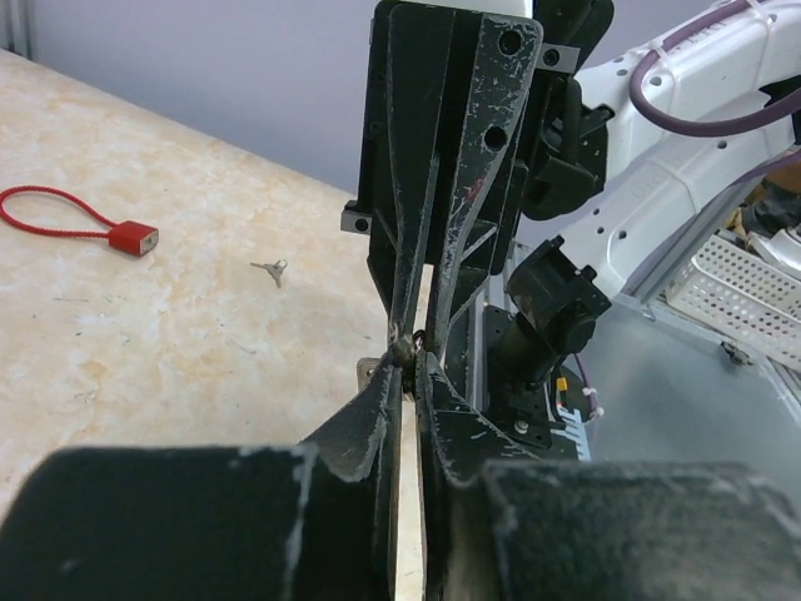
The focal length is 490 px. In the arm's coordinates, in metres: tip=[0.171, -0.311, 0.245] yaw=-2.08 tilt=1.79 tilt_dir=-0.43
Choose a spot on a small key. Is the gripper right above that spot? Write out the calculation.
Small key: at (277, 268)
Going straight down, the gripper lands at: (410, 364)
Offset right in the picture ~ -0.083 m
Offset up in the picture ~ 0.333 m
Picture right, in the arm's axes = (cos(yaw), sin(yaw)) = (cos(-2.08), sin(-2.08)) = (-0.487, -0.873)
Picture up, in the arm's axes = (-sin(yaw), cos(yaw)) = (0.873, -0.487)
Move = offset right * picture right + offset up * picture up = -0.083 * (-0.487, -0.873) + 0.333 * (0.873, -0.487) = (0.331, -0.090) m
New position = tip + move = (0.171, -0.311) + (0.331, -0.090) = (0.502, -0.401) m
Length of the move = sqrt(0.331**2 + (-0.090)**2) = 0.343 m
Lined up (within 0.02 m)? 0.343 >= 0.02, so no
